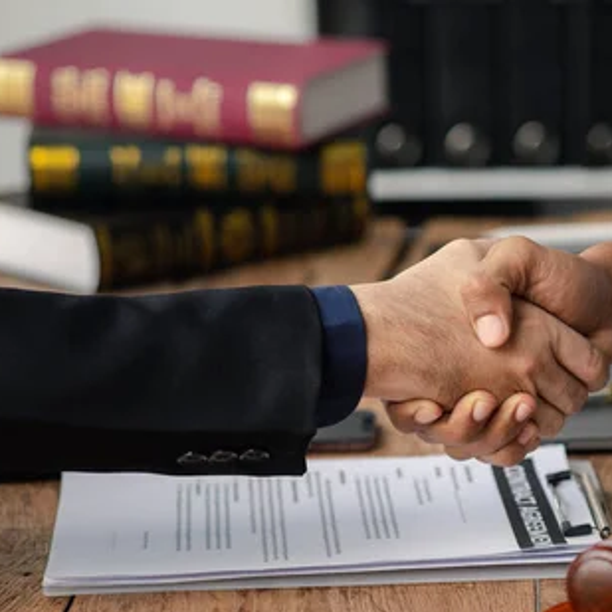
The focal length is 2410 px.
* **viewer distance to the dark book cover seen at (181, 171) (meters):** 1.78
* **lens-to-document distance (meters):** 1.20
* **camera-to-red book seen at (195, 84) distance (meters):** 1.78
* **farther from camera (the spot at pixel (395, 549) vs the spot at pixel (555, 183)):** spot at pixel (555, 183)
